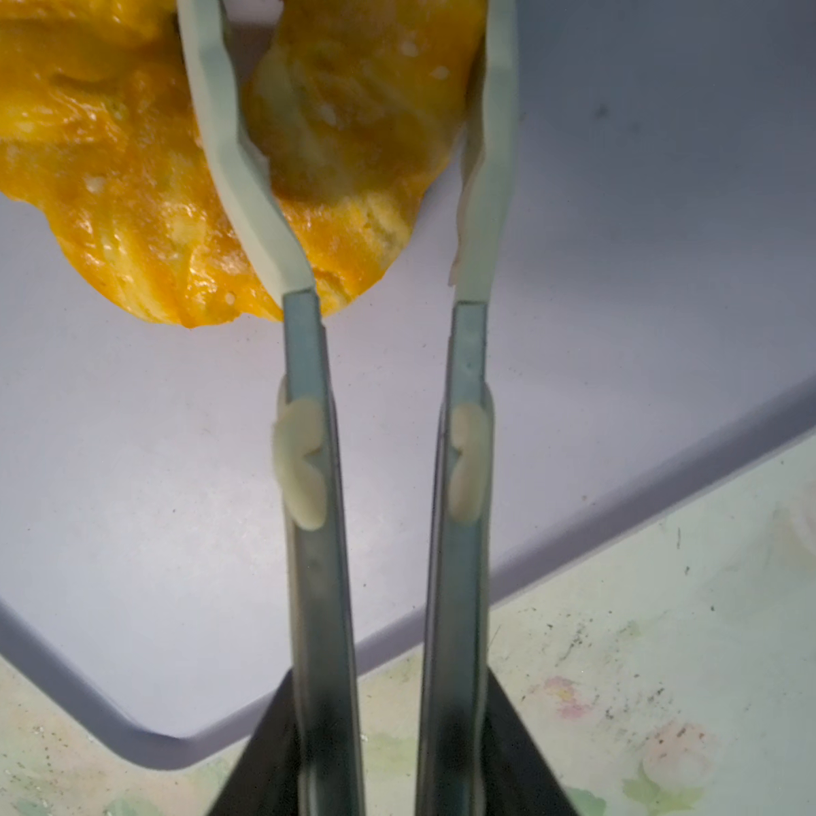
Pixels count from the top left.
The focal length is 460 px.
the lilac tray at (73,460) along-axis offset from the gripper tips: 10.2 cm
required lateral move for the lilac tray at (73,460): left
